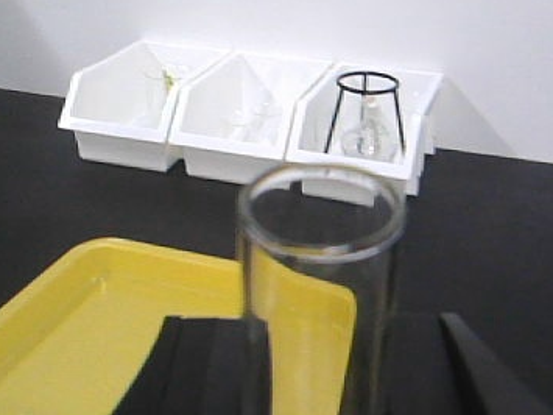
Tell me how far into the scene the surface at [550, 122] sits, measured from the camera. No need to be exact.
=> 1051 mm
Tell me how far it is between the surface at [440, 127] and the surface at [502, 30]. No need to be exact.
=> 165 mm
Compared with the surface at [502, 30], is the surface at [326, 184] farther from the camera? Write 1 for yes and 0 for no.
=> 0
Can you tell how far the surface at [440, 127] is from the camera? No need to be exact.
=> 1107 mm
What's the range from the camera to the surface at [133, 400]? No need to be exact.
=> 102 mm
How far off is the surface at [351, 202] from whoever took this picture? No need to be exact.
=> 105 mm
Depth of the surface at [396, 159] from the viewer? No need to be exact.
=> 1003 mm
